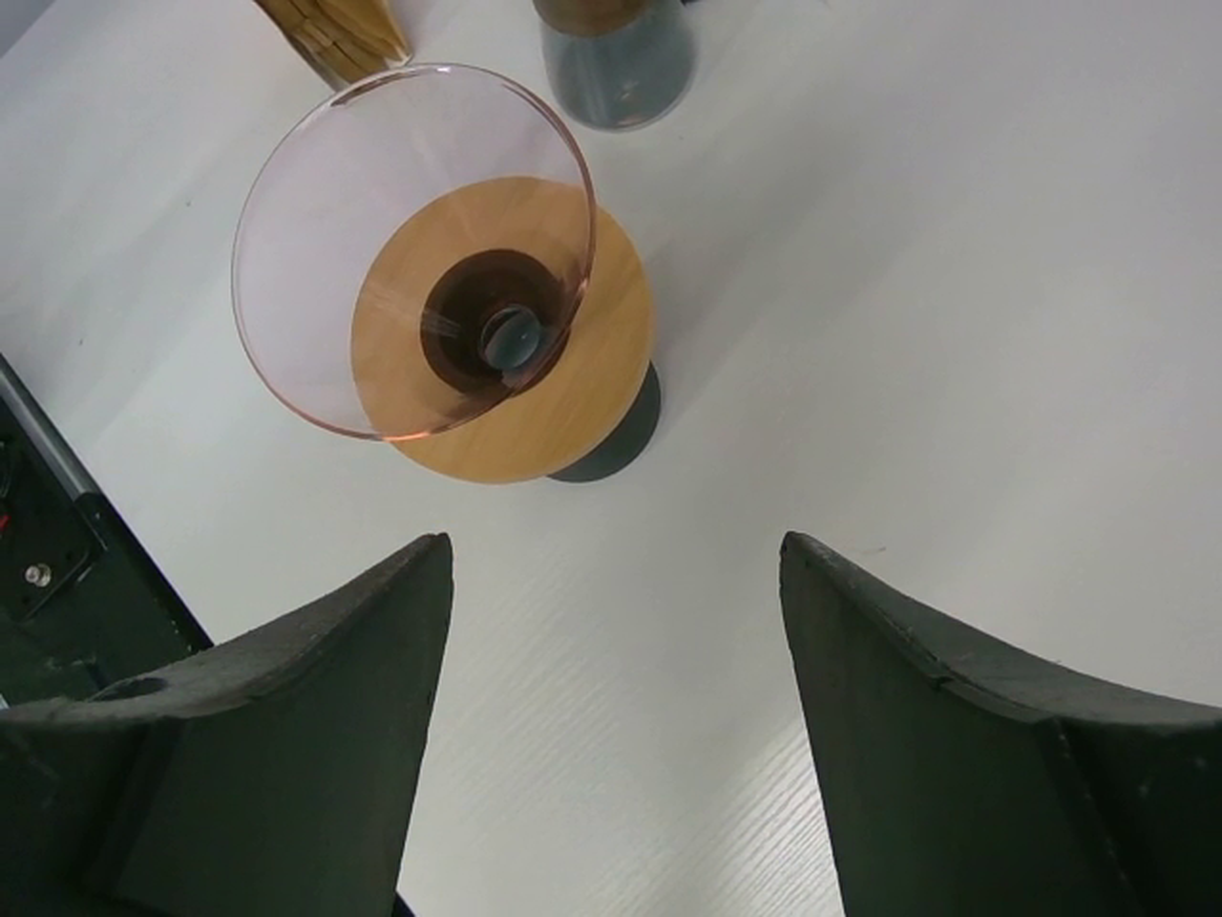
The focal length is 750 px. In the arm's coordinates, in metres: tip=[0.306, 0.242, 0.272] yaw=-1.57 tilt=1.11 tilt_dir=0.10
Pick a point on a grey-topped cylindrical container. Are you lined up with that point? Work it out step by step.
Grey-topped cylindrical container: at (617, 56)
Spot straight below the gripper: (711, 594)
Gap right in the image ~ -0.036 m
Gap up in the image ~ 0.275 m
Image right, in the arm's axes = (cos(yaw), sin(yaw)) = (cos(-1.57), sin(-1.57)) = (0.001, -1.000)
Image up, in the arm's axes = (-sin(yaw), cos(yaw)) = (1.000, 0.001)
Move = gap right * image right + gap up * image up = -0.036 * (0.001, -1.000) + 0.275 * (1.000, 0.001) = (0.275, 0.036) m
Goal = tip + move = (0.306, 0.242) + (0.275, 0.036) = (0.581, 0.278) m
Distance to move = sqrt(0.275**2 + 0.036**2) = 0.277 m
Lined up (within 0.02 m)? 0.277 >= 0.02, so no
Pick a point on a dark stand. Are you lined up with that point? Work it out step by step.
Dark stand: at (631, 438)
Spot straight below the gripper: (711, 594)
Gap right in the image ~ -0.039 m
Gap up in the image ~ 0.081 m
Image right, in the arm's axes = (cos(yaw), sin(yaw)) = (cos(-1.57), sin(-1.57)) = (0.001, -1.000)
Image up, in the arm's axes = (-sin(yaw), cos(yaw)) = (1.000, 0.001)
Move = gap right * image right + gap up * image up = -0.039 * (0.001, -1.000) + 0.081 * (1.000, 0.001) = (0.081, 0.039) m
Goal = tip + move = (0.306, 0.242) + (0.081, 0.039) = (0.387, 0.281) m
Distance to move = sqrt(0.081**2 + 0.039**2) = 0.090 m
Lined up (within 0.02 m)? 0.090 >= 0.02, so no
